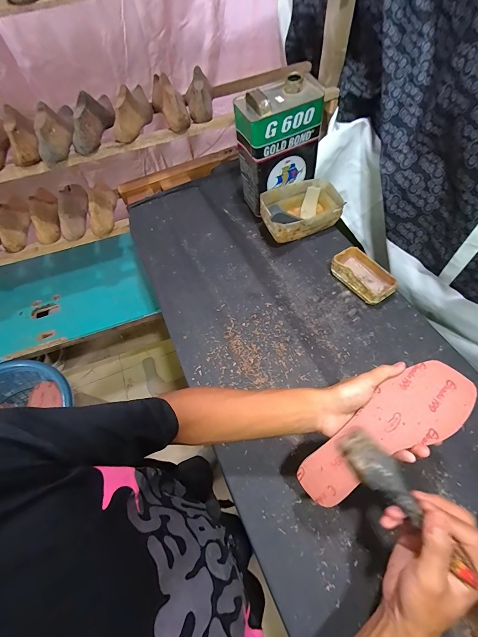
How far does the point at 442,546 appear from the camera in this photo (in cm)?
26.3

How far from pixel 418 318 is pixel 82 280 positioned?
1061 mm

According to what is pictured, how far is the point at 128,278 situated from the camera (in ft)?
3.419

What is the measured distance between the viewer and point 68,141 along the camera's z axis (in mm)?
695

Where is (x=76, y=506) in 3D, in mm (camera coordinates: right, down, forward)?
(-124, 143, 222)

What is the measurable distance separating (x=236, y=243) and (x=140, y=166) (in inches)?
30.43

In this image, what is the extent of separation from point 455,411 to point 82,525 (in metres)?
0.392

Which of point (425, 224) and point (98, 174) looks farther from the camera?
point (98, 174)

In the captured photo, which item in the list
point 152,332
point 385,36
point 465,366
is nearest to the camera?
point 465,366

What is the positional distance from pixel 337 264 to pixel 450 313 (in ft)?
1.117

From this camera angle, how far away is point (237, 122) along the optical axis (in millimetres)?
667

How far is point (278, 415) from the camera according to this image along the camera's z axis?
0.369m

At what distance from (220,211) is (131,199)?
304 millimetres

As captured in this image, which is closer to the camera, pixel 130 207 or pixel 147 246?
pixel 147 246

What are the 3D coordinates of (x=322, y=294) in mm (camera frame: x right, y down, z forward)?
(184, -54, 645)

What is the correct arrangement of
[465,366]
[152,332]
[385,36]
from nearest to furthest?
[465,366], [385,36], [152,332]

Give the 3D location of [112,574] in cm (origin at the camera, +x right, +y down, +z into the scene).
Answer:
(-9.1, 18.3, 20.9)

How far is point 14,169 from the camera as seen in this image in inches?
25.24

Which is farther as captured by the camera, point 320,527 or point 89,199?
point 89,199

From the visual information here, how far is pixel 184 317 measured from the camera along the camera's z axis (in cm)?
62.3

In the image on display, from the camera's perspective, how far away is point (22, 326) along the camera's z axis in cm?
99.8

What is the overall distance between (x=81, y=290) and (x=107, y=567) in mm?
1001

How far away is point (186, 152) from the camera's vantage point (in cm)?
123.2
